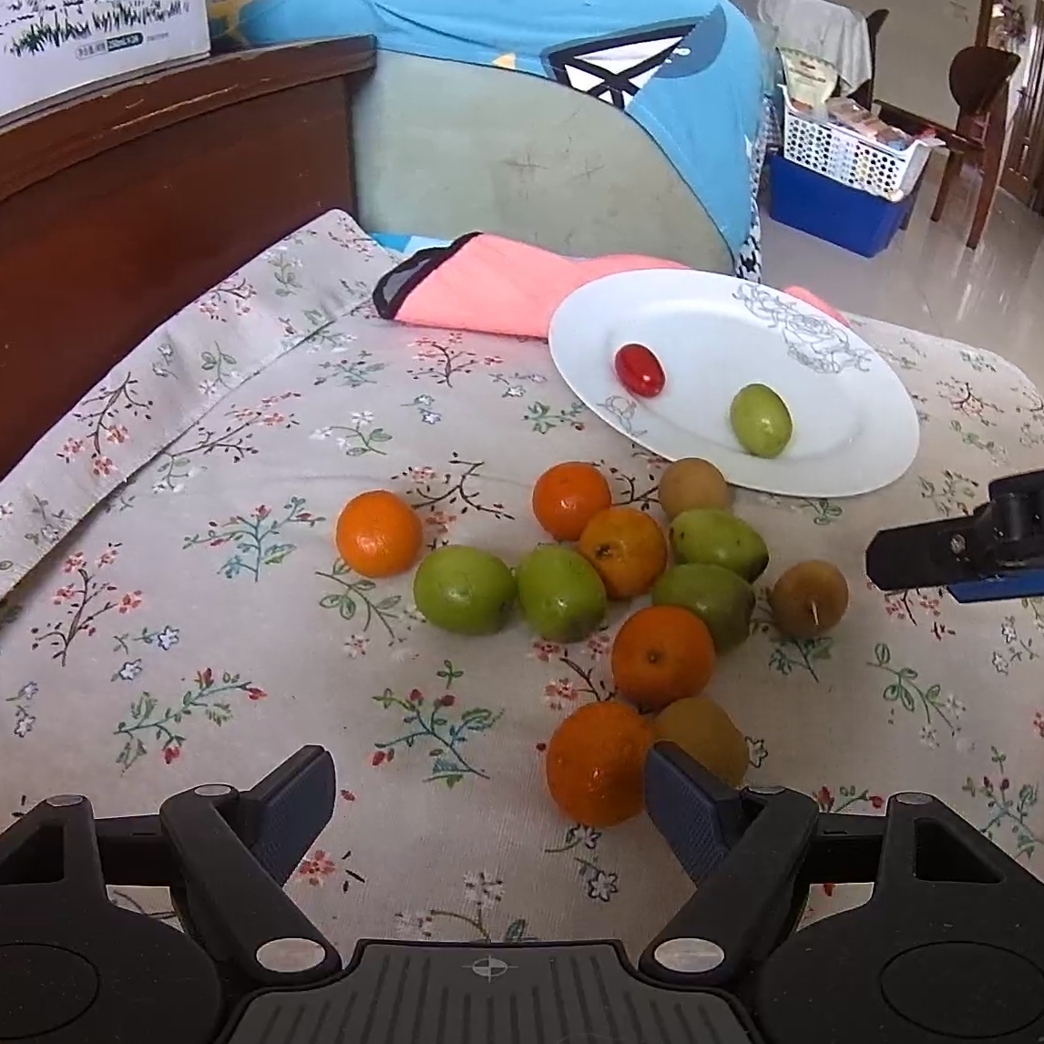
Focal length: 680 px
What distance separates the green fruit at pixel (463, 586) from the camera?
approx. 21.3 centimetres
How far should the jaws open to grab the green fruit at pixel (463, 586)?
approx. 3.3 centimetres
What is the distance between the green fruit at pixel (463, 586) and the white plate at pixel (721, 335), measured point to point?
approx. 24.8 centimetres
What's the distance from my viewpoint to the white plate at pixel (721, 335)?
approx. 35.7 centimetres
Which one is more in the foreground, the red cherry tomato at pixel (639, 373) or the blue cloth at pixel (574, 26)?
the red cherry tomato
